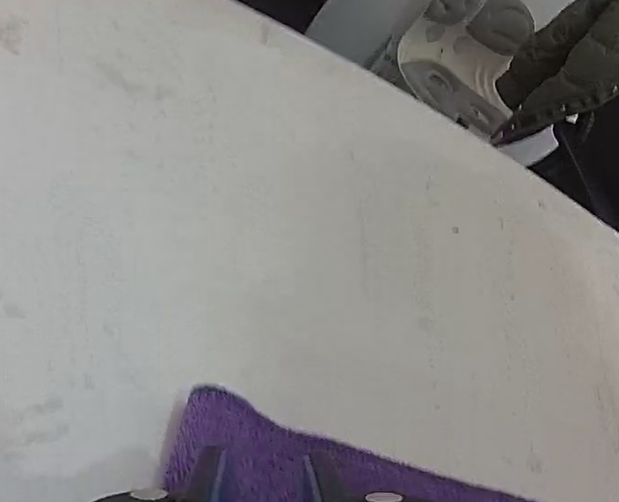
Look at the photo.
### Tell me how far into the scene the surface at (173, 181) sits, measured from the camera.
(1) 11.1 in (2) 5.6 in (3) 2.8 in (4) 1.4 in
(1)

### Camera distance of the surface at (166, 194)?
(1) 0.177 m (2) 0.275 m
(2)

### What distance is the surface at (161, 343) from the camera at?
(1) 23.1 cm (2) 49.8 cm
(1)

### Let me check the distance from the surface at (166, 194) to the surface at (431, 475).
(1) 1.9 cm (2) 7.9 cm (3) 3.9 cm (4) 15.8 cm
(4)

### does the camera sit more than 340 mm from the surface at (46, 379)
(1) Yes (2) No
(2)

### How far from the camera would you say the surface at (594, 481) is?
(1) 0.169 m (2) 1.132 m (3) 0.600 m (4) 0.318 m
(4)

